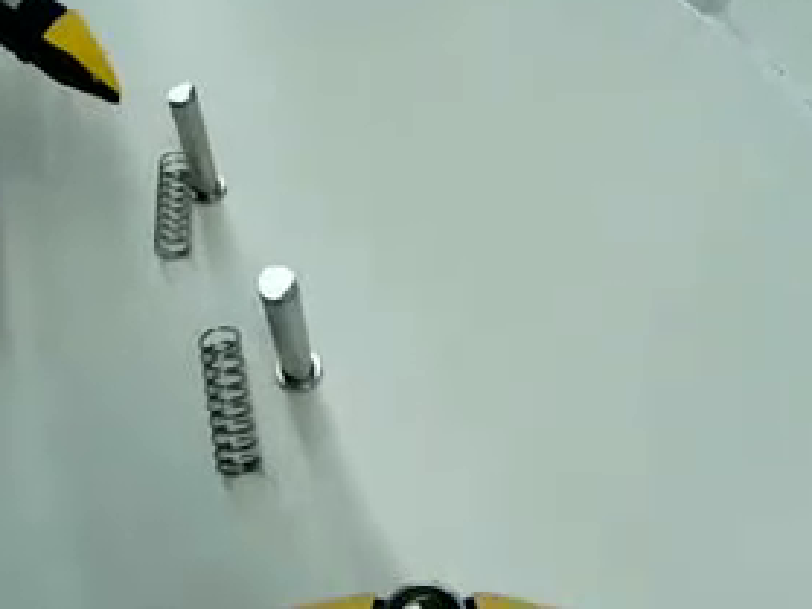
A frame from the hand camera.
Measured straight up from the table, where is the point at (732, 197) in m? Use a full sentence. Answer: The point at (732, 197) is 0.000 m above the table.
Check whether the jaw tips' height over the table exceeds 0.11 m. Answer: no
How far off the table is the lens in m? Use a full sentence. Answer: The camera is 0.202 m above the table.
